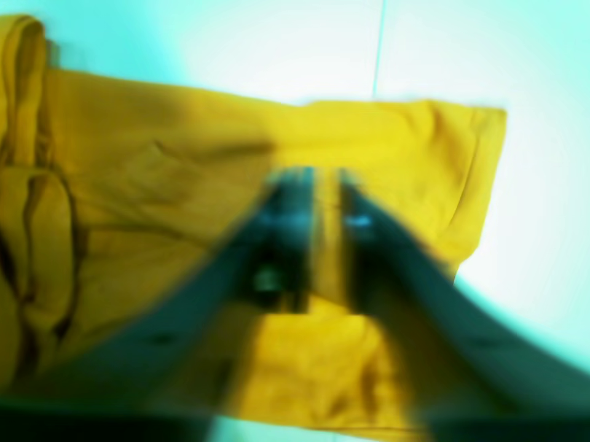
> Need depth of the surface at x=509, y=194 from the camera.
19.3 cm
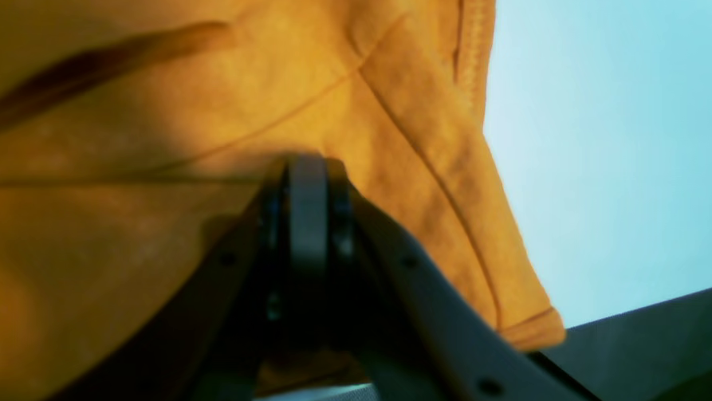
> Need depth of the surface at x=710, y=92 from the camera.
14.8 cm
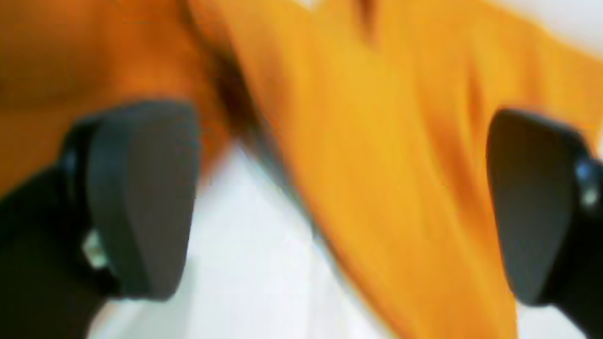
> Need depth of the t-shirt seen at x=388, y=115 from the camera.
28.4 cm
